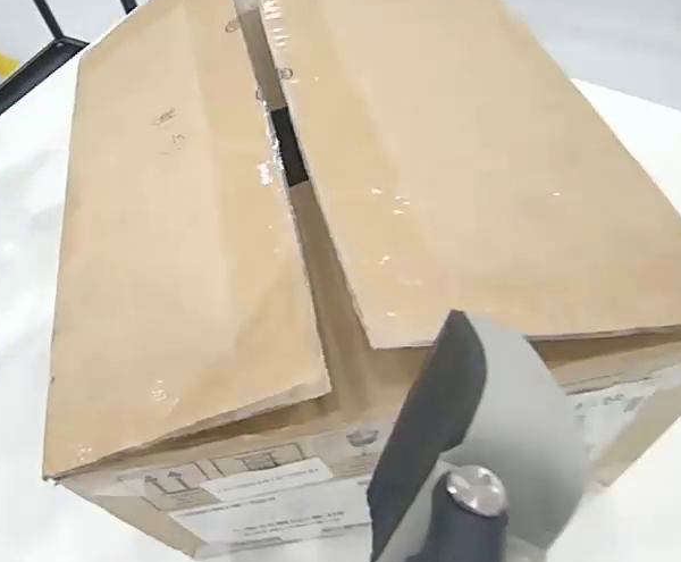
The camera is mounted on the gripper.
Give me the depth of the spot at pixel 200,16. 31.3 centimeters
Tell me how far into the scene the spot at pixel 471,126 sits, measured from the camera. 23.6 centimeters
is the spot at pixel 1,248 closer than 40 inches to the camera yep
